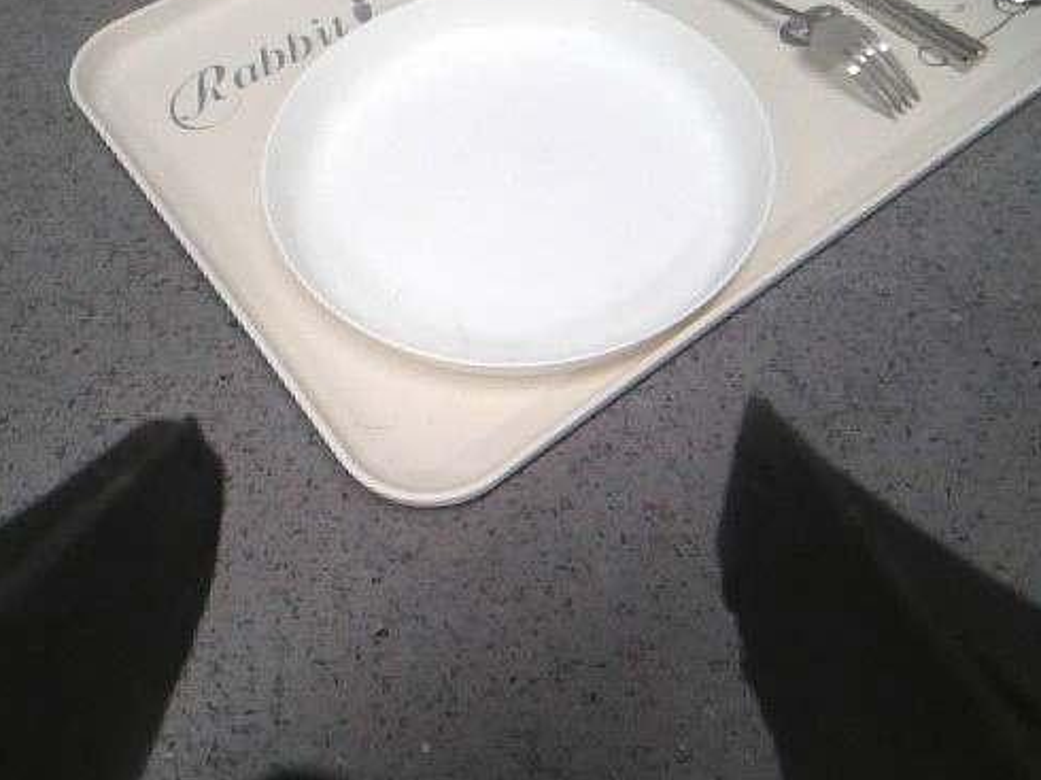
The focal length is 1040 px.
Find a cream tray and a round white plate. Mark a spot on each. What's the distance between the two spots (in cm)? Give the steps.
Cream tray: at (183, 81), depth: about 43.6 cm
Round white plate: at (519, 173), depth: about 39.2 cm
Gap in the image plane: about 14.4 cm
Depth gap = 43.6 - 39.2 = 4.4 cm
Total distance = sqrt(gap in the image plane^2 + depth gap^2) = sqrt(14.4^2 + 4.4^2) = 15.1 cm
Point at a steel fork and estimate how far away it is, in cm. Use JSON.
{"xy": [840, 41], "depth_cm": 42.3}
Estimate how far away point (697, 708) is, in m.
0.28
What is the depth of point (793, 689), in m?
0.10
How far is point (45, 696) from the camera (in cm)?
8.1
